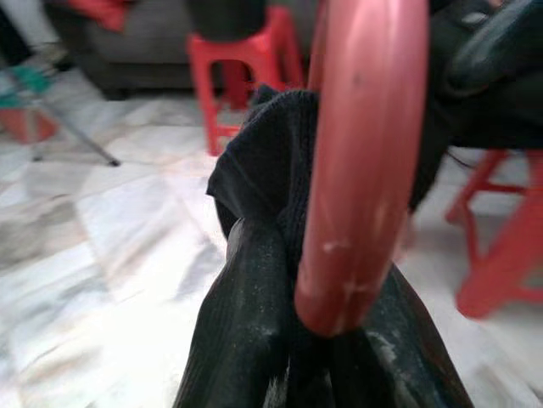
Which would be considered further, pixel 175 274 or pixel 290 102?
pixel 175 274

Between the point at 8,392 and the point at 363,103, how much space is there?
1109 mm

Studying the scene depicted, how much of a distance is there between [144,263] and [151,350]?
0.26 metres

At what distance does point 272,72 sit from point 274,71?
0.038 feet

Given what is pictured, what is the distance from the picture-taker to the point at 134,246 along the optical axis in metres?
1.05

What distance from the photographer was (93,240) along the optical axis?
1087 millimetres

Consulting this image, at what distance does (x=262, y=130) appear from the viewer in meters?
0.09

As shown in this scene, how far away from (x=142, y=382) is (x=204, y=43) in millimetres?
915

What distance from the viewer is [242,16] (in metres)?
0.90

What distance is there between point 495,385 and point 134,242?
3.258ft

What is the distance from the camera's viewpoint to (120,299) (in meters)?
0.94

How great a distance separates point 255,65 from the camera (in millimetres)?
1018

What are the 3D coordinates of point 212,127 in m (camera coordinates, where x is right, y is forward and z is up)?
(-0.214, 1.201, 0.259)

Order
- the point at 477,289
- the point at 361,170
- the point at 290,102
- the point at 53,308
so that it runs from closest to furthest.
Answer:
1. the point at 361,170
2. the point at 290,102
3. the point at 477,289
4. the point at 53,308

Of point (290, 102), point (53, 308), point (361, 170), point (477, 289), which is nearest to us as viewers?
point (361, 170)

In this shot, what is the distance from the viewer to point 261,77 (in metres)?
1.04

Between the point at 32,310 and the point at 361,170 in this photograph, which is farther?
the point at 32,310

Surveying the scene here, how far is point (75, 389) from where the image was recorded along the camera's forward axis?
2.630 ft

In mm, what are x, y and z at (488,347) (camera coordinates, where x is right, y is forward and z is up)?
(482, 759, -326)

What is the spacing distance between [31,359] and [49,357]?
0.152 ft

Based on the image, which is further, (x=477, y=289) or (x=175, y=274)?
(x=175, y=274)

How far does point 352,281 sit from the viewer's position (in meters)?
0.06

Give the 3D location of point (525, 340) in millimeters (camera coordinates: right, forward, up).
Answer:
(564, 758, -310)
